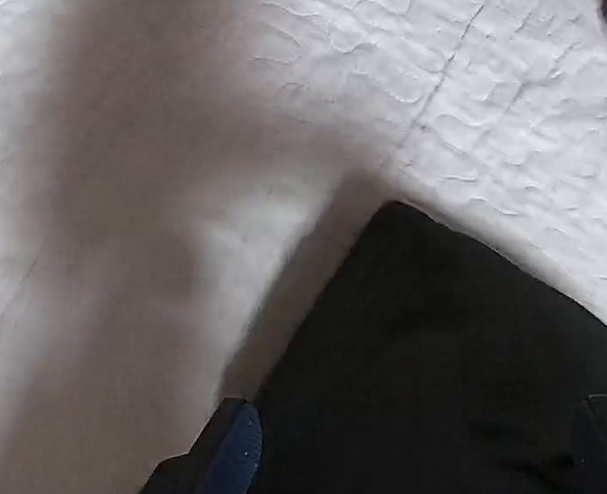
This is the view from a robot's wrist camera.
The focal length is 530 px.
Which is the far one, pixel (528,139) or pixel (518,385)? My answer is pixel (528,139).
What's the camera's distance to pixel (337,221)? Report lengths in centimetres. Its depth is about 20.5 centimetres.
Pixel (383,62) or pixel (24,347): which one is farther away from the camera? Looks like pixel (383,62).
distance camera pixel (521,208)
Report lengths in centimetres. Its depth is about 22.4 centimetres.
